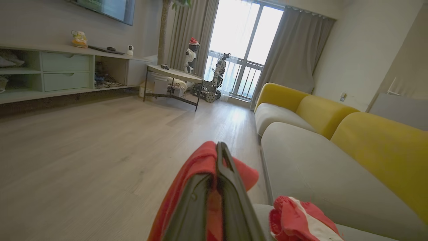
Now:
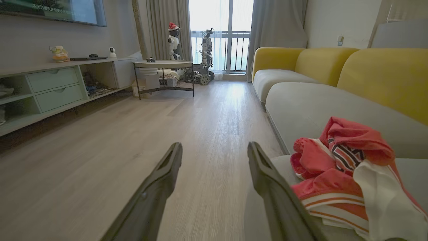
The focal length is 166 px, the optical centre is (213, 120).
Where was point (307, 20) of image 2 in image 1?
[317, 69]
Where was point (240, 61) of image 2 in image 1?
[248, 89]
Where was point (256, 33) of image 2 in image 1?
[269, 68]
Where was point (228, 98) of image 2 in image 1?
[228, 121]
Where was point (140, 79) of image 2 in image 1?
[150, 81]
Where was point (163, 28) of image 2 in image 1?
[184, 41]
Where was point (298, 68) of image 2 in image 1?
[299, 111]
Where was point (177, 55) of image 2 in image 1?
[190, 68]
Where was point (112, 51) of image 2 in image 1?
[130, 49]
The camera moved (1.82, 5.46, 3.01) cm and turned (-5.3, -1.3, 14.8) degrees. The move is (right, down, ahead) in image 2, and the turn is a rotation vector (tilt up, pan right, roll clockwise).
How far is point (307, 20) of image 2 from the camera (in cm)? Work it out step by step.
Same point in image 1: (317, 69)
Lens distortion: small
Corrected for the turn = (317, 69) rotated by (5.3, 1.3, -14.8) degrees = (307, 24)
Shift in y = 24 - 20 = 4 px, too small to triangulate
Estimated depth ≈ 297.5 cm
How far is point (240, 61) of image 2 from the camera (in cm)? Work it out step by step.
Same point in image 1: (248, 89)
Lens distortion: small
Corrected for the turn = (248, 89) rotated by (5.3, 1.3, -14.8) degrees = (241, 64)
Shift in y = 64 - 61 = 3 px, too small to triangulate
Estimated depth ≈ 381.1 cm
